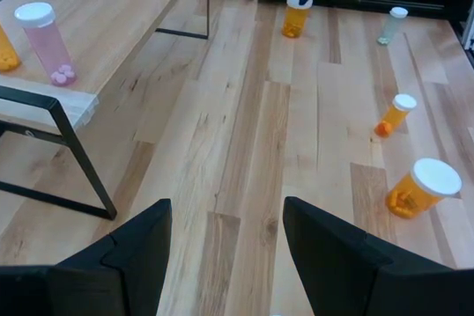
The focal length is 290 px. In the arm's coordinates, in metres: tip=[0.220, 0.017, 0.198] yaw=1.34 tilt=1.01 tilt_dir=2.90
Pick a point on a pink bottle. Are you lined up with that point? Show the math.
Pink bottle: at (44, 44)
Spot straight below the gripper: (206, 315)
Error right in the image ≈ -0.133 m
Error up in the image ≈ 0.157 m
Image right, in the arm's axes = (cos(yaw), sin(yaw)) = (cos(1.34), sin(1.34)) = (0.229, 0.973)
Image up, in the arm's axes = (-sin(yaw), cos(yaw)) = (-0.973, 0.229)
Move = error right × image right + error up × image up = -0.133 × (0.229, 0.973) + 0.157 × (-0.973, 0.229) = (-0.183, -0.093) m
Goal = tip + move = (0.220, 0.017) + (-0.183, -0.093) = (0.037, -0.076) m
Length of the move = √((-0.183)² + (-0.093)²) = 0.205 m
Lined up (within 0.02 m)? 0.205 ≥ 0.02, so no
